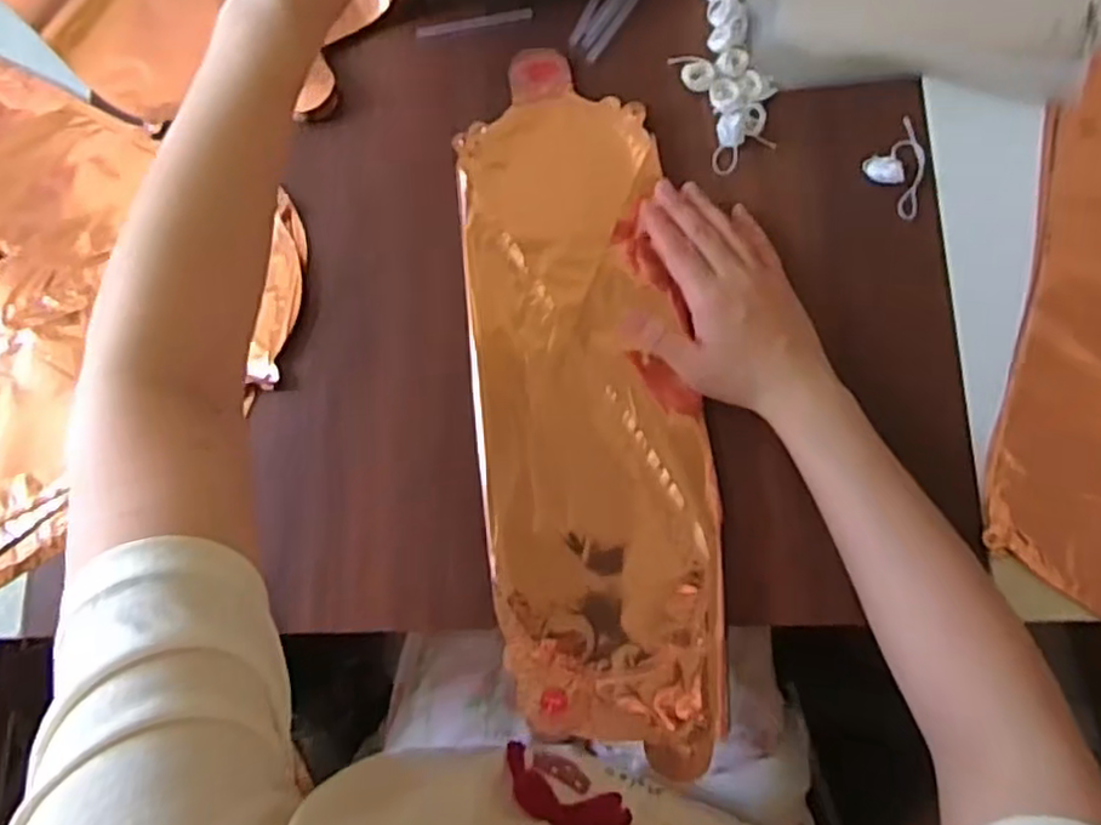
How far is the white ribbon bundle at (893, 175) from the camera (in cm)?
50.8
